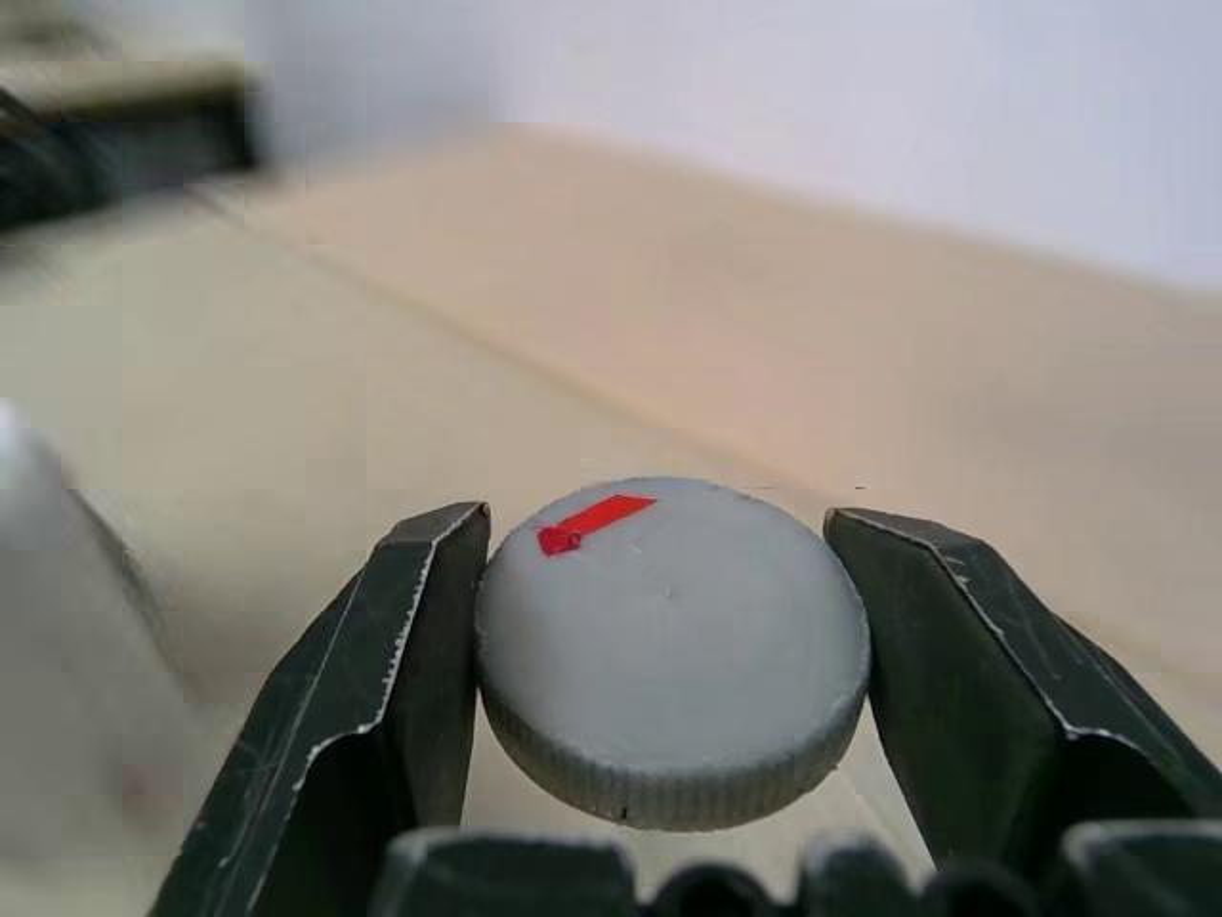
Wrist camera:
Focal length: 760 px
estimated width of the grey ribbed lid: 43 millimetres
